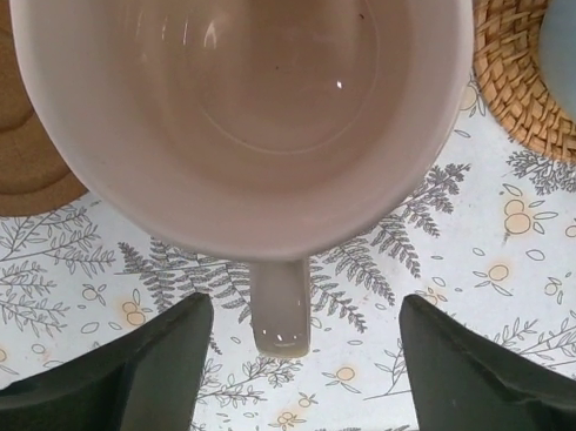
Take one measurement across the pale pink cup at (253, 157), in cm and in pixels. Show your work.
Real size: about 7.7 cm
Edges: (64, 157), (436, 157)
Size in pixels = 436 - 64 = 372 px
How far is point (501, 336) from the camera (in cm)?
21.7
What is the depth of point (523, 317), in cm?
21.3
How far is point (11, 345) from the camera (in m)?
0.227
